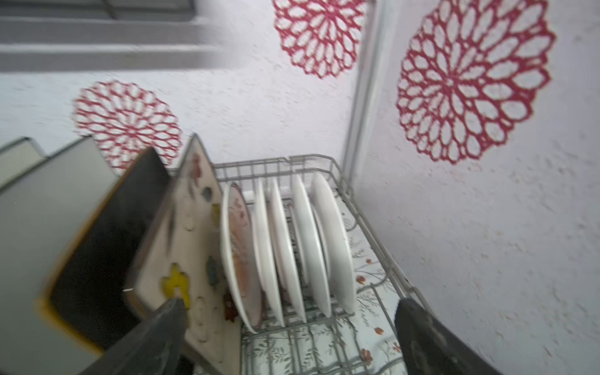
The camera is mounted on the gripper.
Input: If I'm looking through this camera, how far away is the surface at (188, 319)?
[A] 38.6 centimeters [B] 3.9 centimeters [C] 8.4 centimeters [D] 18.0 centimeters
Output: [D]
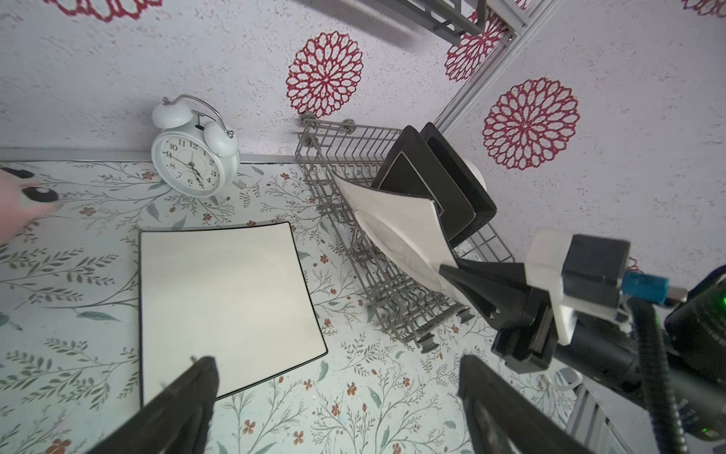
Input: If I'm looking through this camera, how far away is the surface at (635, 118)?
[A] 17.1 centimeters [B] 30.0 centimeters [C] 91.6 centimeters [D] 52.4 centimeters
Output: [D]
